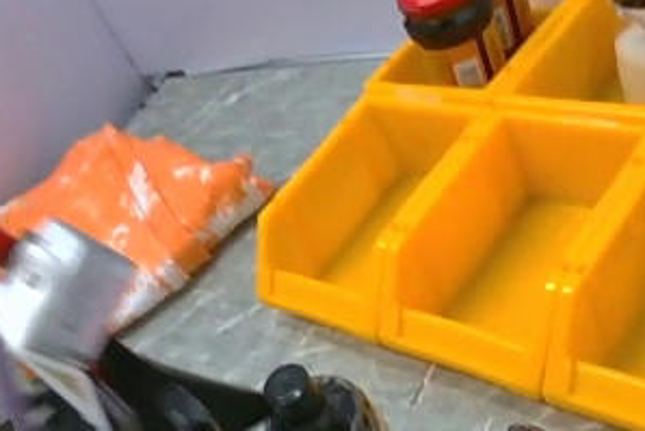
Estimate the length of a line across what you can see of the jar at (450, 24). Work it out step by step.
Real size ≈ 5.9 cm
Endpoints: (411, 36), (492, 13)
Size in the image = √((492 − 411)² + (36 − 13)²) = 84 px
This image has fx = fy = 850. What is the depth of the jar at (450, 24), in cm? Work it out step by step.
Distance from the camera = focal length × real size / size in the image = 850 × 5.9 / 84 = 59.7 cm
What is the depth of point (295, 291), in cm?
61.5
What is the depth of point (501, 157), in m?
0.590
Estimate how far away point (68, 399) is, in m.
0.300
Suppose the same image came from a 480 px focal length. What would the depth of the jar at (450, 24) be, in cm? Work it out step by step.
Distance from the camera = focal length × real size / size in the image = 480 × 5.9 / 84 = 33.7 cm
